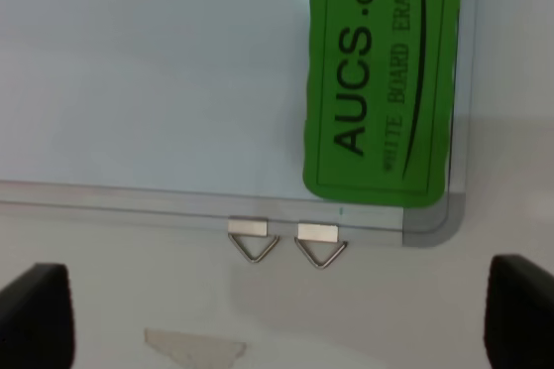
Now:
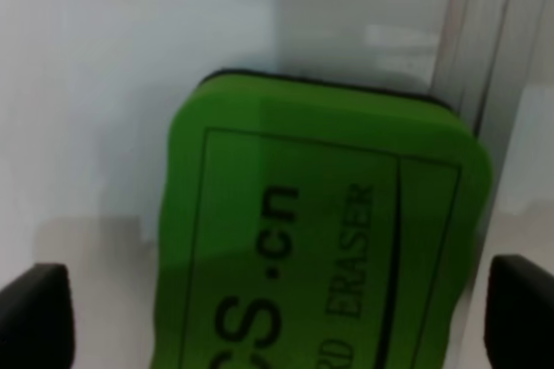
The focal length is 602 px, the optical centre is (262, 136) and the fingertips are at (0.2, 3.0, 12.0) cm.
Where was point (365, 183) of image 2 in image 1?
out of view
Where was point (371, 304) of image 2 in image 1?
[414, 20]
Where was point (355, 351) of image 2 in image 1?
[409, 49]
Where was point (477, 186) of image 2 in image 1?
out of view
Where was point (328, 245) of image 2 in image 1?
out of view
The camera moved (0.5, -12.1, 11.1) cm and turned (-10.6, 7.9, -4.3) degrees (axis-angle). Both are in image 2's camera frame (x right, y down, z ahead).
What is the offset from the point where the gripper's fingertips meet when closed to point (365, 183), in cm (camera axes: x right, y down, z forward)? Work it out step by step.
Match in image 1: out of view, so can't triangulate
Depth by eye ≈ 11.5 cm
Right of the camera = (x - centre x) * depth / focal length = (365 - 262) * 11.5 / 602 = 2.0 cm
Down from the camera = (y - centre y) * depth / focal length = (183 - 136) * 11.5 / 602 = 0.9 cm
From the fingertips = (right, down, depth) - fingertips = (2.0, 0.9, 11.5) - (0.2, 3.0, 12.0) = (1.8, -2.1, -0.5) cm
Between the fingers? no
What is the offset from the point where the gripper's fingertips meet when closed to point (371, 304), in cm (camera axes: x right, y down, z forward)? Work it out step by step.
Match in image 1: (414, 20)
Lens distortion: small
With the camera's turn undone = (414, 20) rotated by (10.6, -7.9, 4.3) degrees = (346, -87)
Disparity in y = -87 - 304 = -391 px
Pixels from centre = -87 - 136 = -223 px
Depth = (focal length * move down - pixels from centre * move ahead) / disparity = (602 * (-12.1) - (-223) * 11.1) / (-391) = (-7284.2 - (-2475.3)) / (-391) = -4808.9 / (-391) = 12.3 cm
Right of the camera = (x - centre x) * depth / focal length = (371 - 262) * 12.3 / 602 = 2.2 cm
Down from the camera = (y - centre y) * depth / focal length = (304 - 136) * 12.3 / 602 = 3.4 cm
From the fingertips = (right, down, depth) - fingertips = (2.2, 3.4, 12.3) - (0.2, 3.0, 12.0) = (2.0, 0.4, 0.3) cm
Between the fingers? yes
